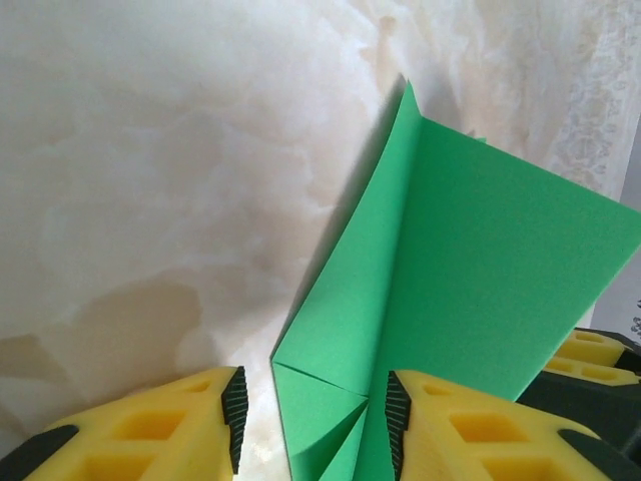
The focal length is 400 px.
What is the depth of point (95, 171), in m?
0.07
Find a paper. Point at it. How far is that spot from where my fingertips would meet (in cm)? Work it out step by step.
Where the fingertips would meet: at (317, 387), depth ≈ 9.4 cm
Paper: at (471, 258), depth ≈ 12.8 cm
Ahead = object depth - fingertip depth = 12.8 - 9.4 = 3.4 cm
Right of the fingertips ≈ 5.0 cm
Down from the fingertips ≈ -3.0 cm
Total distance = √(ahead² + right² + down²) = √(3.4² + 5.0² + (-3.0)²) = 6.7 cm
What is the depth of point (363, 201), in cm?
12.3
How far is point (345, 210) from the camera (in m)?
0.12
